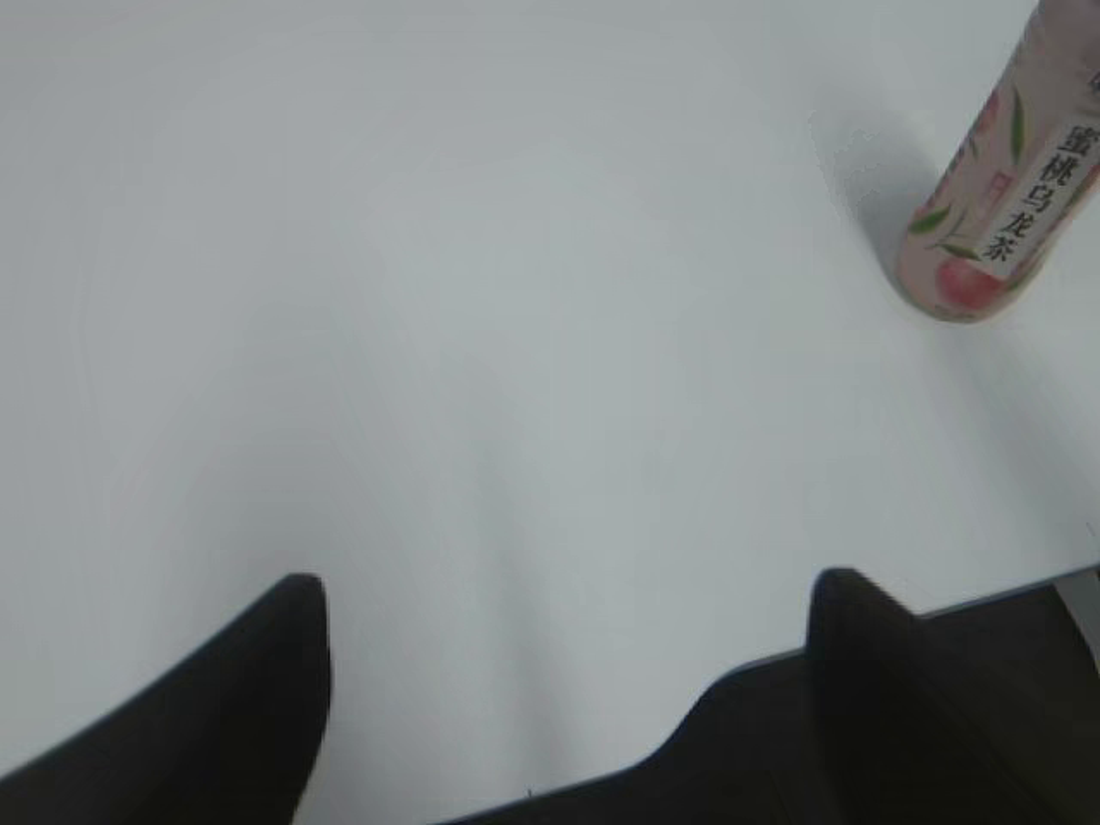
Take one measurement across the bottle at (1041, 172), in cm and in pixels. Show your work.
Physical size ~ 5.3 cm
Edges: (969, 131), (1085, 198)
Size in the image = sqrt((1085 - 969)**2 + (198 - 131)**2) = 134 px
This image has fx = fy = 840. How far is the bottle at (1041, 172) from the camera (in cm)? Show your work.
Depth = focal length * physical size / size in the image = 840 * 5.3 / 134 = 33.2 cm
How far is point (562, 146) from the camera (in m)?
0.486
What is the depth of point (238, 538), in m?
0.361
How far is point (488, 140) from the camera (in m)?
0.487
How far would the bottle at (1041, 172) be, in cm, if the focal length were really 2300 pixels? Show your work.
Depth = focal length * physical size / size in the image = 2300 * 5.3 / 134 = 91.0 cm
